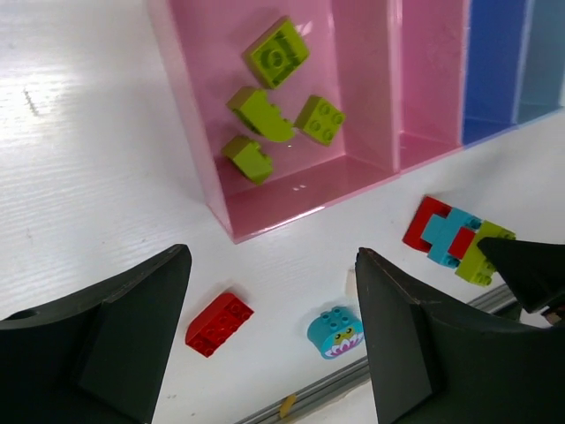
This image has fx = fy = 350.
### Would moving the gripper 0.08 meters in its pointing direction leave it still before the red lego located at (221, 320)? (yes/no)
no

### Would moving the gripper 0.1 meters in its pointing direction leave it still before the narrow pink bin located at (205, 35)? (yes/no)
yes

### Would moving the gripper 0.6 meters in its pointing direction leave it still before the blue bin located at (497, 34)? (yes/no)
no

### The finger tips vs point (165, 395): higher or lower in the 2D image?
higher

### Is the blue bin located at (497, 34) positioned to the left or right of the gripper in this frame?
right

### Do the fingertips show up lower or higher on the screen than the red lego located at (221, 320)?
higher

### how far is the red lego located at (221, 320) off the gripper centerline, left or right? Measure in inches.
2.0 left

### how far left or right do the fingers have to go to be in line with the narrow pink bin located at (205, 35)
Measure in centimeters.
5.2 left

